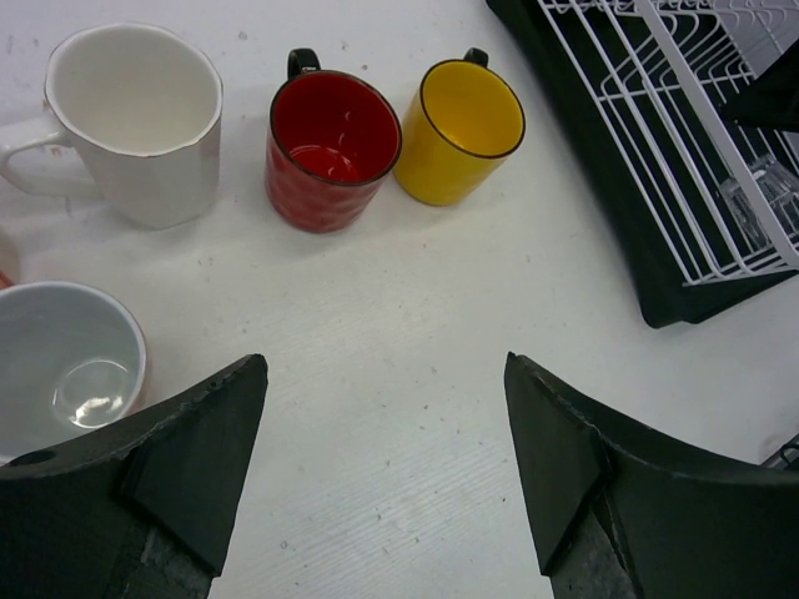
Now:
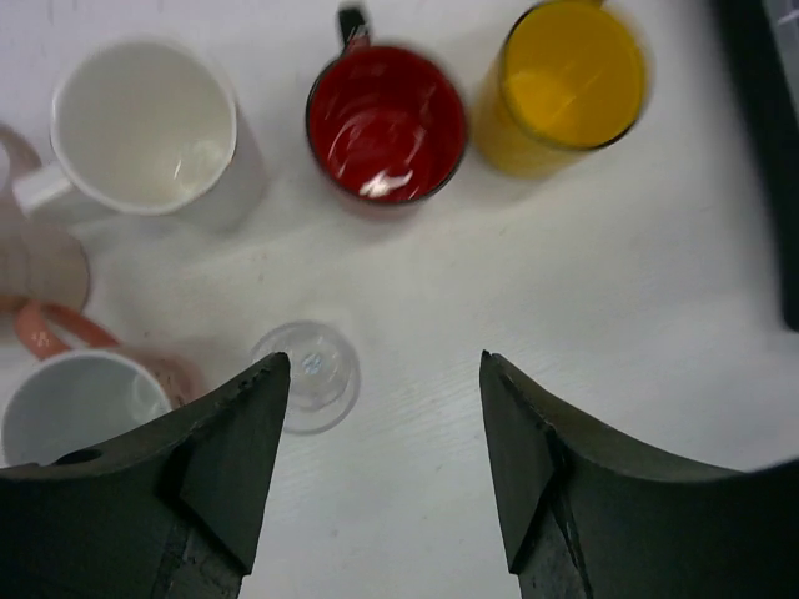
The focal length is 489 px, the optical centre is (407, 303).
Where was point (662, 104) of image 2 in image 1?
[530, 161]
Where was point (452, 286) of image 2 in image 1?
[386, 290]
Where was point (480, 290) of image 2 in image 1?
[410, 294]
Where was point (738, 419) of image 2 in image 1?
[634, 403]
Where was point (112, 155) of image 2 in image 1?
[94, 121]
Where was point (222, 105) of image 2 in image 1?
[208, 86]
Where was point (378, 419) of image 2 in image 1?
[325, 416]
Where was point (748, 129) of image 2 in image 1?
[591, 182]
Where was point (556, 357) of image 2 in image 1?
[481, 352]
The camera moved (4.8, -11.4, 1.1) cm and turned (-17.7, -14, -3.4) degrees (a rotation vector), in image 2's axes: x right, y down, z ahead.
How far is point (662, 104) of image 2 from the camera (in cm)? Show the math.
In image 1: (530, 161)
Lens distortion: small
With the camera's turn undone = (530, 161) rotated by (17.7, 14, 3.4) degrees = (720, -41)
Disparity in y = -41 - 104 = -145 px
Pixels from centre = -41 - 303 = -344 px
Depth = (focal length * move down - pixels from centre * move ahead) / disparity = (489 * (-11.4) - (-344) * 1.1) / (-145) = (-5574.6 - (-378.4)) / (-145) = -5196.2 / (-145) = 35.8 cm
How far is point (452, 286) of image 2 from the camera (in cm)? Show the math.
In image 1: (386, 290)
Lens distortion: small
With the camera's turn undone = (386, 290) rotated by (17.7, 14, 3.4) degrees = (516, 132)
Disparity in y = 132 - 286 = -154 px
Pixels from centre = 132 - 303 = -171 px
Depth = (focal length * move down - pixels from centre * move ahead) / disparity = (489 * (-11.4) - (-171) * 1.1) / (-154) = (-5574.6 - (-188.1)) / (-154) = -5386.5 / (-154) = 35.0 cm
